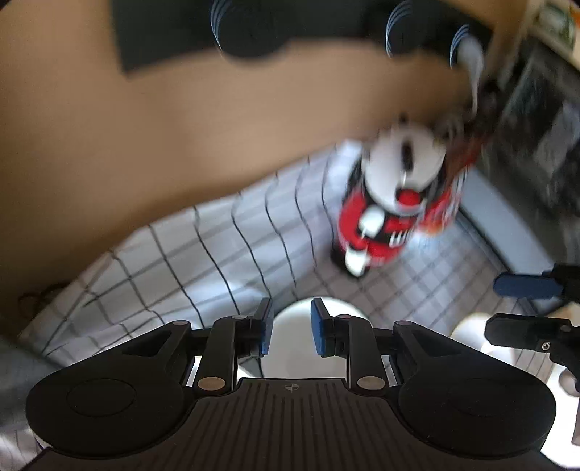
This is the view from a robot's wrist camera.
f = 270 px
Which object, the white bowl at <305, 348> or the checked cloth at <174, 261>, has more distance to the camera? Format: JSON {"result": "white bowl"}
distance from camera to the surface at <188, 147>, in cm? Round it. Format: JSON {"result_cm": 21}
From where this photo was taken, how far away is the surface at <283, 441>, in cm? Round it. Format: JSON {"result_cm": 4}
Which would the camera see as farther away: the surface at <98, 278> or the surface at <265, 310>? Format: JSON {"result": "surface at <98, 278>"}
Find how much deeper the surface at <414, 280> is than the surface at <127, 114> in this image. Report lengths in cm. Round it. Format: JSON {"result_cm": 25}
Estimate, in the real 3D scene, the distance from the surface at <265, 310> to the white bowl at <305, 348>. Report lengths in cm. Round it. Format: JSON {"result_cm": 22}
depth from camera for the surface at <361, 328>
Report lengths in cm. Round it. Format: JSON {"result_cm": 9}
